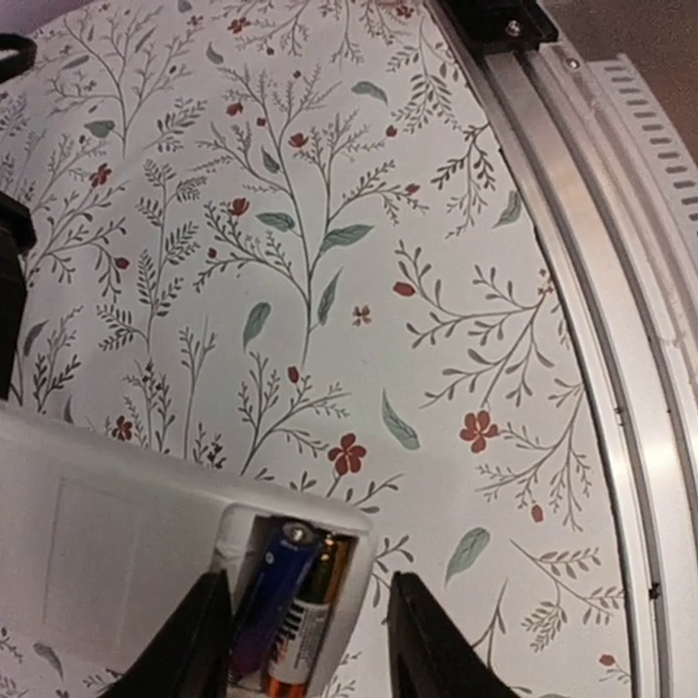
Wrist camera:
**Question:** my fingertips and the flower-printed table cover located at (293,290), less than 16 inches apart? True or false?
**Answer:** true

**Question:** Figure out the distance from the fingertips to the battery located at (300,639). Reply in plain English.
**Answer:** It's 0.4 inches.

